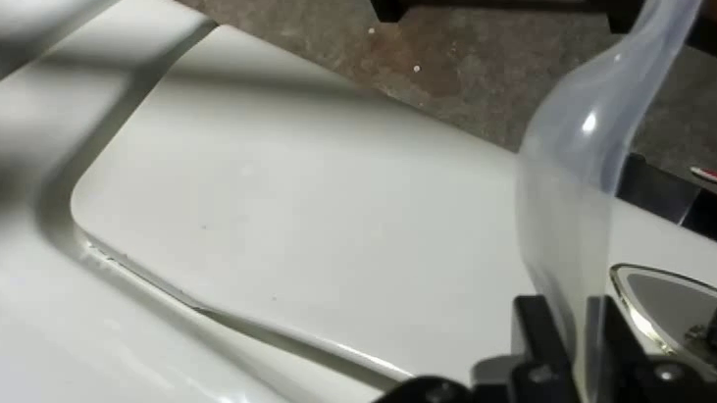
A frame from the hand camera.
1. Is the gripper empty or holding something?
The gripper is holding a translucent object.
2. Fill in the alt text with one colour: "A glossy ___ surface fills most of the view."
White
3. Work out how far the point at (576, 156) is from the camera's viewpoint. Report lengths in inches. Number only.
6.6
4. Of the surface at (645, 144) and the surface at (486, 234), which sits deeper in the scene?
surface at (645, 144)
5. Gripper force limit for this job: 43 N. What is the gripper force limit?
The gripper force limit is 43 N.
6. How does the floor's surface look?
Mottled grey-brown with pale flecks
